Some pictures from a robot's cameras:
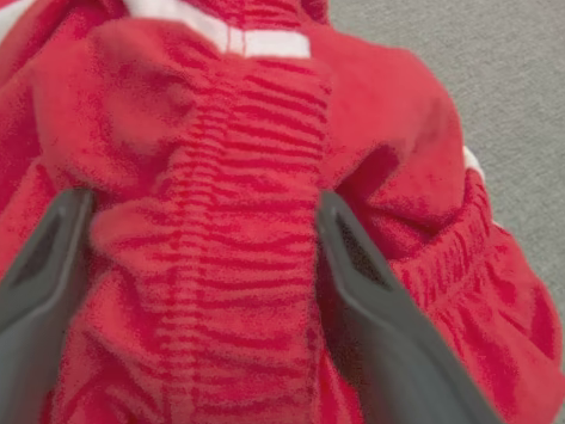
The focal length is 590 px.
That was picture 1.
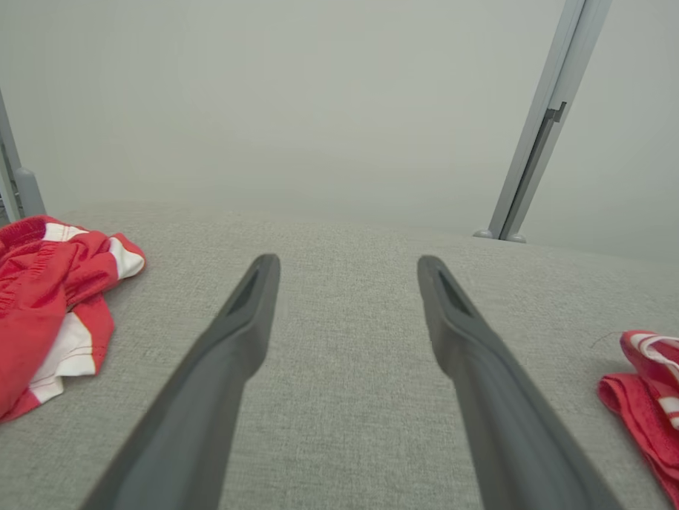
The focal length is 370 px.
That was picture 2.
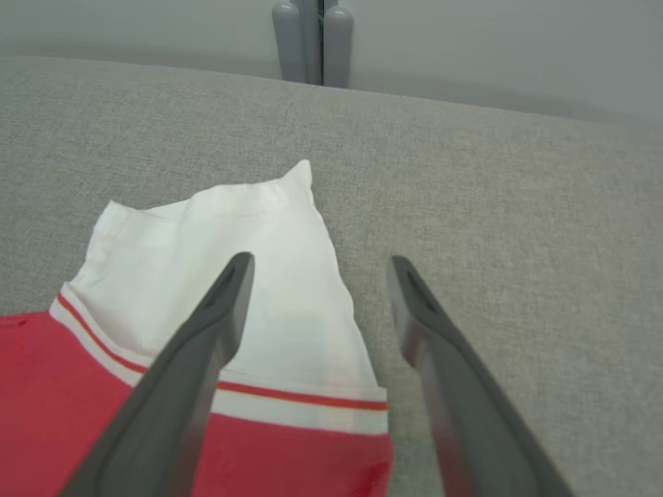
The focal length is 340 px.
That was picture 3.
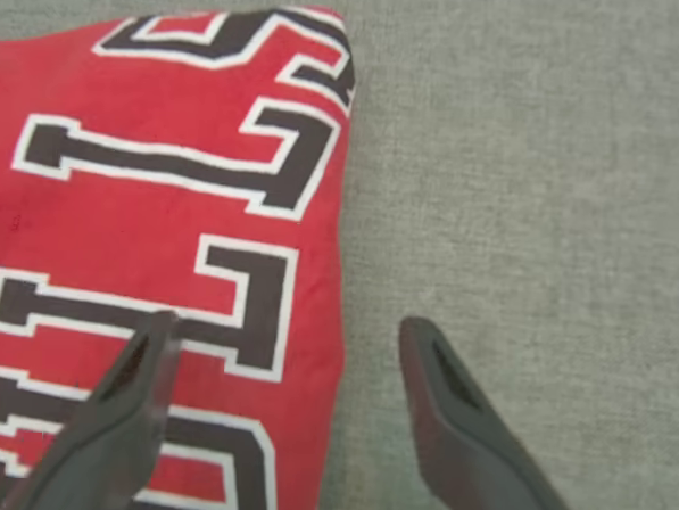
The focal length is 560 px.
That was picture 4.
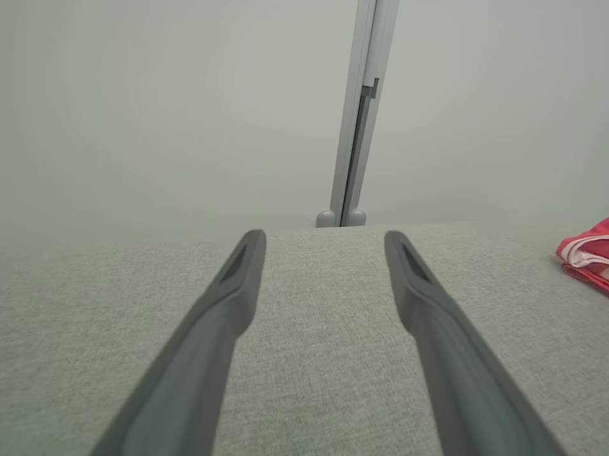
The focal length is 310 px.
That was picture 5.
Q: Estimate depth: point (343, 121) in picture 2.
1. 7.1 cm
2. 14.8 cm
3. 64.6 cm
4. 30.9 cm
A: 3.
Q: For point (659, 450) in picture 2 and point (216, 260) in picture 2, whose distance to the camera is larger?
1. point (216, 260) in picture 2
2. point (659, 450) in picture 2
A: 1.
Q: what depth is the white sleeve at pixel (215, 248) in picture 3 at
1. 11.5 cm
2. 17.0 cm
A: 2.
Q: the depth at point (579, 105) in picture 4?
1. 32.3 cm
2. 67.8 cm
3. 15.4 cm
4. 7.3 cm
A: 3.
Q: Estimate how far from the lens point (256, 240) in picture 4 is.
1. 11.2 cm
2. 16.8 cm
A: 1.
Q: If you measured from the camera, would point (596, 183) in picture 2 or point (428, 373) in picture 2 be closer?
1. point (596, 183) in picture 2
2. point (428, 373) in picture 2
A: 2.
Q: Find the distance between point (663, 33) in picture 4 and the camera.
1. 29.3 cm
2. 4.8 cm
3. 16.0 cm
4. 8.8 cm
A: 3.
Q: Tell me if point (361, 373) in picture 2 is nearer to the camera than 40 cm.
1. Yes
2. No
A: 1.
